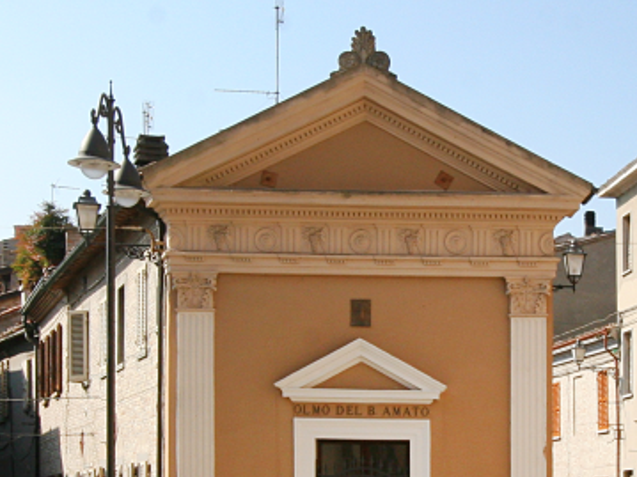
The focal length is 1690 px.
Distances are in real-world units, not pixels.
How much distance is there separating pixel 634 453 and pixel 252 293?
20.7 meters

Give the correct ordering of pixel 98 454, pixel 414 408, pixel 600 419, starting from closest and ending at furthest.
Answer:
pixel 414 408 → pixel 98 454 → pixel 600 419

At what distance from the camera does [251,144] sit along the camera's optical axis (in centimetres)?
2064

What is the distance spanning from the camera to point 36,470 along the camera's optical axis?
41.7 metres

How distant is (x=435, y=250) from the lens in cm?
2065

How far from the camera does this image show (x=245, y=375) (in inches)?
802

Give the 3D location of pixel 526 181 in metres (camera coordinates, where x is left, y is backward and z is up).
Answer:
(-2.55, -20.72, 0.70)

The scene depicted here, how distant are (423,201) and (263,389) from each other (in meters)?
2.98

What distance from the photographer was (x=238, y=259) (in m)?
20.5

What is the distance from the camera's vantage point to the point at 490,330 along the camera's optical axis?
20569 mm

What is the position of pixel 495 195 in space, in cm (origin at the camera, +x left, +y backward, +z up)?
(-216, -2058, 52)

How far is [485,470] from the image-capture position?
20.3 metres

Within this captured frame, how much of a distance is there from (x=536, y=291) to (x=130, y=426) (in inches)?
458

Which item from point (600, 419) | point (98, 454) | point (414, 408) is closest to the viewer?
point (414, 408)

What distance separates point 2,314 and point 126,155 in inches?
1149

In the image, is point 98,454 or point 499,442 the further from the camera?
point 98,454

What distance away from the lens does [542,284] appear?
2056 centimetres

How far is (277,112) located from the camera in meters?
20.6

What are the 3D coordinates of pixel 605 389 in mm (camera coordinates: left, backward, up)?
(-7269, -42320, -3808)

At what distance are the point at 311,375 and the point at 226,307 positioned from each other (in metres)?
1.31

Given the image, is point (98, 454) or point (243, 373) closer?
point (243, 373)

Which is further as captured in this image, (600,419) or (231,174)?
(600,419)

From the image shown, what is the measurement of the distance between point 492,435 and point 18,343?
27330mm
